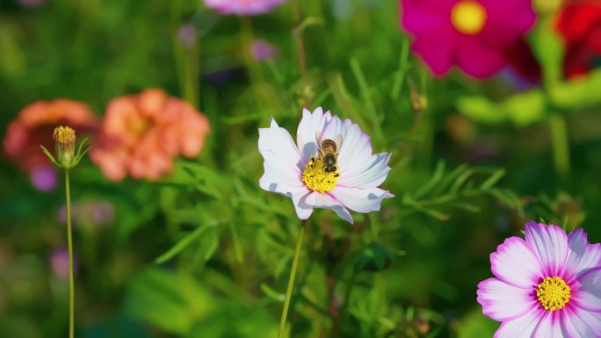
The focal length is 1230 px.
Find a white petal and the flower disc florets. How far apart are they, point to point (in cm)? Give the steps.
White petal: pixel (360, 197), depth ≈ 44.1 cm
Flower disc florets: pixel (319, 176), depth ≈ 44.4 cm
Offset in the image plane ≈ 1.7 cm
Depth offset = 44.4 - 44.1 = 0.3 cm
Distance = sqrt(offset in the image plane^2 + depth offset^2) = sqrt(1.7^2 + 0.3^2) = 1.7 cm
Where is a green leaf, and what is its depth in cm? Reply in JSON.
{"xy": [183, 243], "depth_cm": 52.5}
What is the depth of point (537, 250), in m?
0.423
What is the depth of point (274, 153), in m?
0.440
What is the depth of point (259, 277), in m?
0.710
